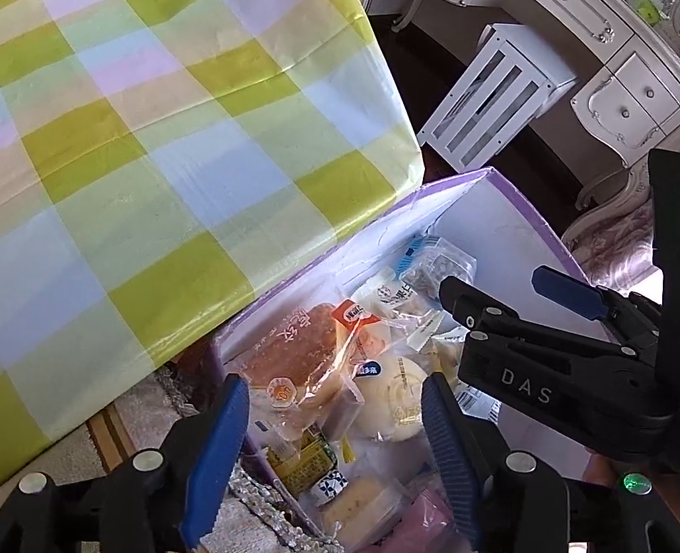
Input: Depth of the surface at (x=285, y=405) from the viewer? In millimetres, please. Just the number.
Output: 242
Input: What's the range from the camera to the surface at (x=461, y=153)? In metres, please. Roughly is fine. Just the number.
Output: 1.19
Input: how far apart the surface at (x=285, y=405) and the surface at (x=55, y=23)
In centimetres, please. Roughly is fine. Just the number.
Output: 32
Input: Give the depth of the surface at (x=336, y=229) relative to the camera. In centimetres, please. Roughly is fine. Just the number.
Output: 22
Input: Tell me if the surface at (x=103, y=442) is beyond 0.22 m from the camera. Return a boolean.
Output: False
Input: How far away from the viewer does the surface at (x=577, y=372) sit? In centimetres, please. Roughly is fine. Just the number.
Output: 12
